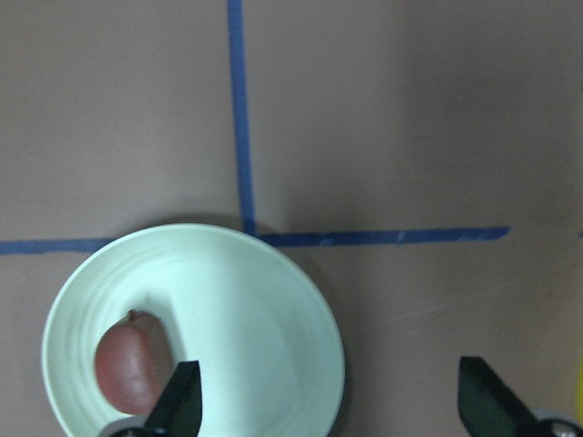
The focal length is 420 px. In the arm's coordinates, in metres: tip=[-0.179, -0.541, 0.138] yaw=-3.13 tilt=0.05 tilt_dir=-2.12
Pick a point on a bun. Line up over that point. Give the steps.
Bun: at (128, 369)
Spot straight below the gripper: (309, 293)
Offset right in the image ≈ -0.114 m
Offset up in the image ≈ -0.041 m
Image right, in the arm's axes = (cos(yaw), sin(yaw)) = (cos(-3.13), sin(-3.13)) = (-1.000, -0.012)
Image up, in the arm's axes = (-sin(yaw), cos(yaw)) = (0.012, -1.000)
Move = offset right × image right + offset up × image up = -0.114 × (-1.000, -0.012) + (-0.041) × (0.012, -1.000) = (0.114, 0.042) m
Goal = tip + move = (-0.179, -0.541) + (0.114, 0.042) = (-0.065, -0.499) m
Length of the move = √(0.114² + 0.042²) = 0.121 m
Already lined up (within 0.02 m)? 0.121 ≥ 0.02, so no
